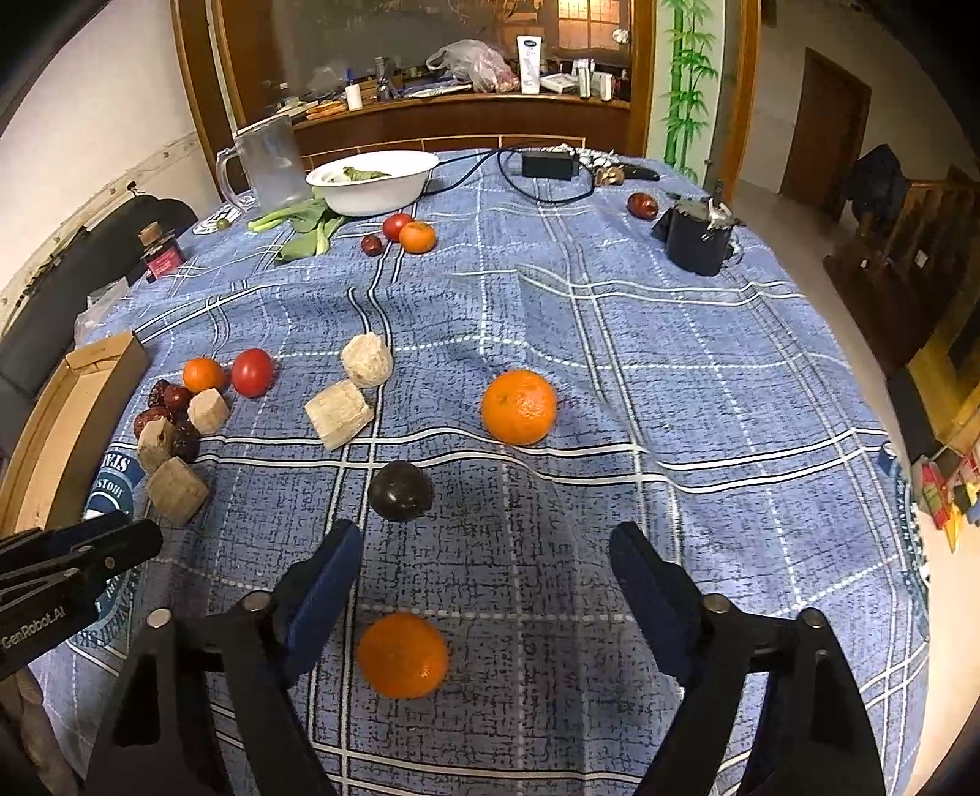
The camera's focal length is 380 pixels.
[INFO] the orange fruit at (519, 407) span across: 3 centimeters.
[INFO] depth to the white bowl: 32 centimeters.
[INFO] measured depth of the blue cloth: 18 centimeters.
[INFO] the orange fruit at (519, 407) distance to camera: 17 centimeters.
